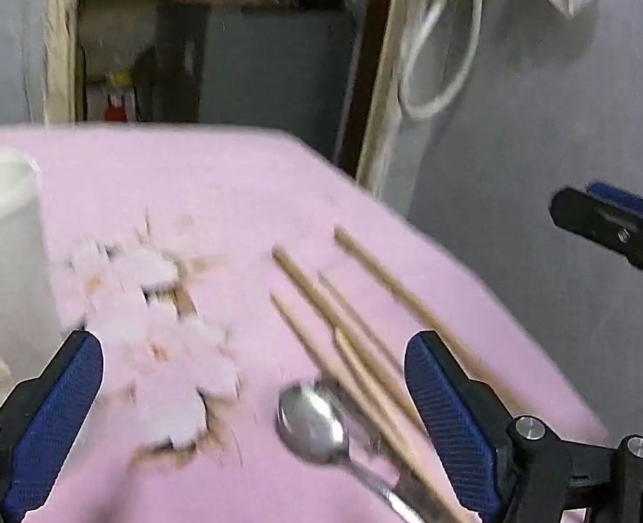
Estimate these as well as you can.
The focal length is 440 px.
* **pink cloth (x, y):** column 176, row 180
